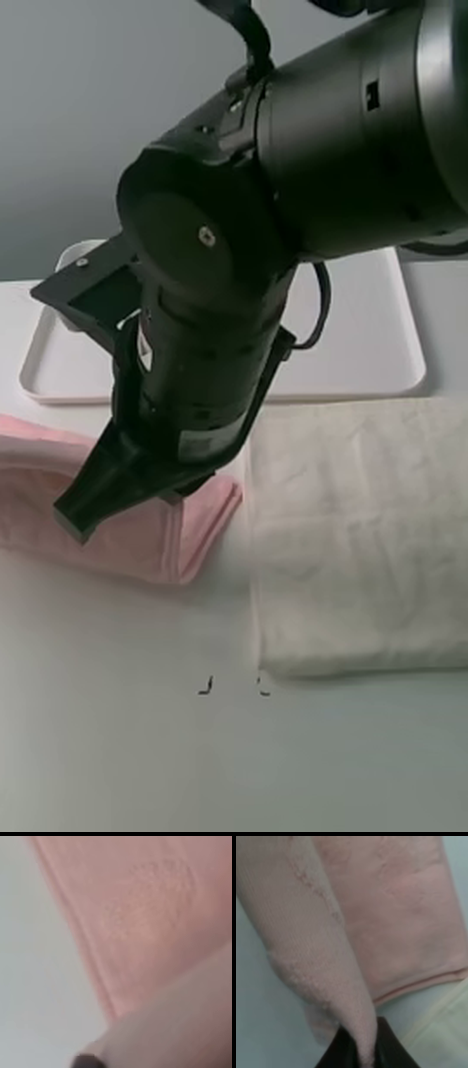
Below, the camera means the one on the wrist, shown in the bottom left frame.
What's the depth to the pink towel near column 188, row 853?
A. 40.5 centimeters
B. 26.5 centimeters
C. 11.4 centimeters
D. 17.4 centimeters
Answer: D
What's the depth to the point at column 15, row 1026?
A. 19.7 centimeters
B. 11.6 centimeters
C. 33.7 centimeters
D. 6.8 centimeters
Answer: A
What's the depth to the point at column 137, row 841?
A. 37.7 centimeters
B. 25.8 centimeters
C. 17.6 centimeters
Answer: C
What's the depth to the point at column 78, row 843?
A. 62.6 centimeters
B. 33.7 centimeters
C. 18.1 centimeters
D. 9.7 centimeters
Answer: C
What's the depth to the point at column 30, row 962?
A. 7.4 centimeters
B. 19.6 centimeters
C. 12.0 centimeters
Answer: B
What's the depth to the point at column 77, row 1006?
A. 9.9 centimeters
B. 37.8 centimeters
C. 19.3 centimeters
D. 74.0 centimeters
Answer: C
